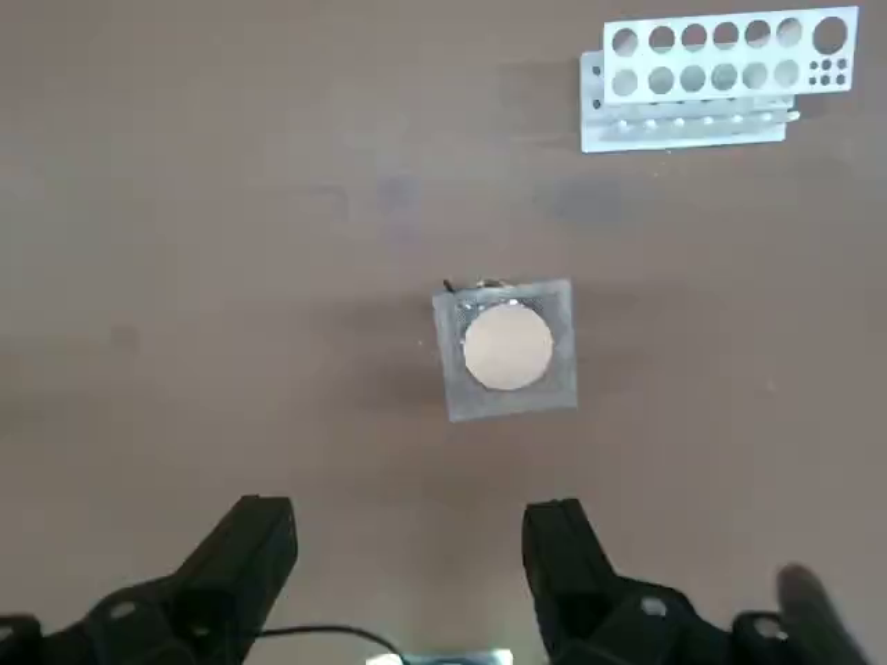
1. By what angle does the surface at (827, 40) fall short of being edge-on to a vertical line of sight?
81°
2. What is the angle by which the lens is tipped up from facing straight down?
12°
